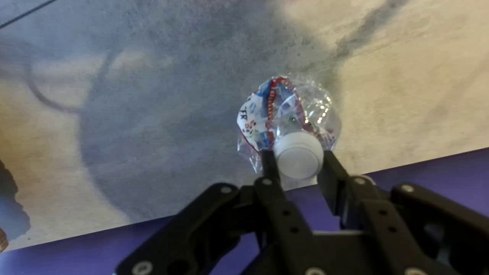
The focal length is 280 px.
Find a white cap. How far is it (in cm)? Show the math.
Location: (298, 148)
Edge pixels: (293, 132), (305, 178)
Size in the image = sqrt((305 - 293)**2 + (178 - 132)**2) = 48 px
True size ~ 2.7 cm
Depth = focal length * true size / size in the image = 280 * 2.7 / 48 = 15.8 cm
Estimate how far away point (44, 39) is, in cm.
22.5
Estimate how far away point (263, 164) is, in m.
0.15
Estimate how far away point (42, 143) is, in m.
0.28
